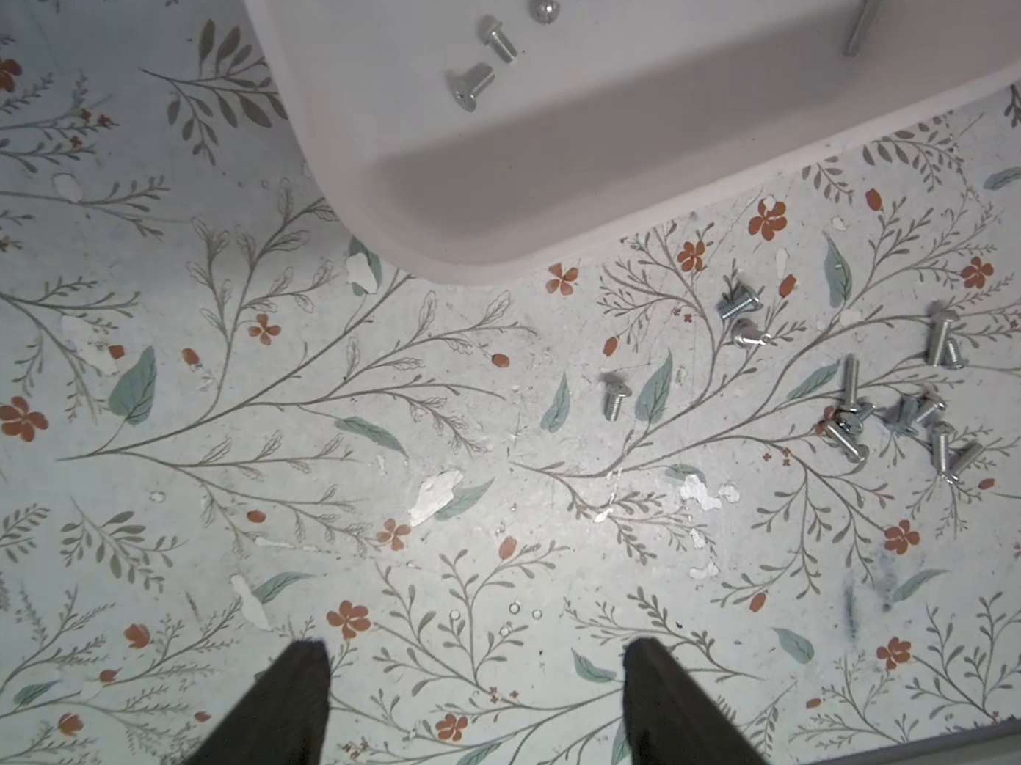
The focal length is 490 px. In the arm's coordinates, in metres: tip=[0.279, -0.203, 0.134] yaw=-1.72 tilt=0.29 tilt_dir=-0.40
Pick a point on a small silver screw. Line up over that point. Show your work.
Small silver screw: at (945, 318)
Spot straight below the gripper: (466, 445)
Gap right in the image ≈ 0.215 m
Gap up in the image ≈ 0.054 m
Image right, in the arm's axes = (cos(yaw), sin(yaw)) = (cos(-1.72), sin(-1.72)) = (-0.149, -0.989)
Image up, in the arm's axes = (-sin(yaw), cos(yaw)) = (0.989, -0.149)
Move = gap right * image right + gap up * image up = 0.215 * (-0.149, -0.989) + 0.054 * (0.989, -0.149) = (0.021, -0.221) m
Goal = tip + move = (0.279, -0.203) + (0.021, -0.221) = (0.300, -0.424) m
Distance to move = sqrt(0.021^2 + (-0.221)^2) = 0.222 m
Lined up before moving (within 0.02 m)? 0.222 >= 0.02, so no
